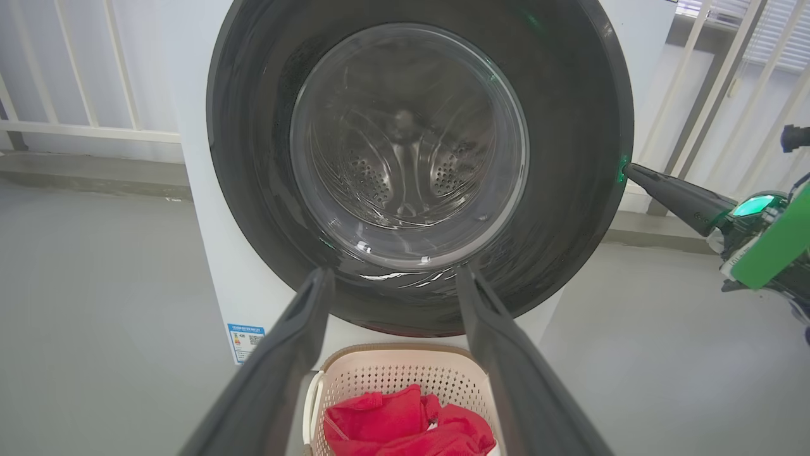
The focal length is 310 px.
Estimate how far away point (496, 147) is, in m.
0.41
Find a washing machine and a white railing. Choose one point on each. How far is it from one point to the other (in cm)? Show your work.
Washing machine: pixel (406, 127), depth ~ 42.6 cm
White railing: pixel (88, 130), depth ~ 126.1 cm
Gap across the image ~ 142.6 cm
Depth gap = 126.1 - 42.6 = 83.5 cm
Total distance = sqrt(gap across the image**2 + depth gap**2) = sqrt(142.6**2 + 83.5**2) = 165.2 cm
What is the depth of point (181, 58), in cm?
36.0
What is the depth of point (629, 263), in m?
1.24
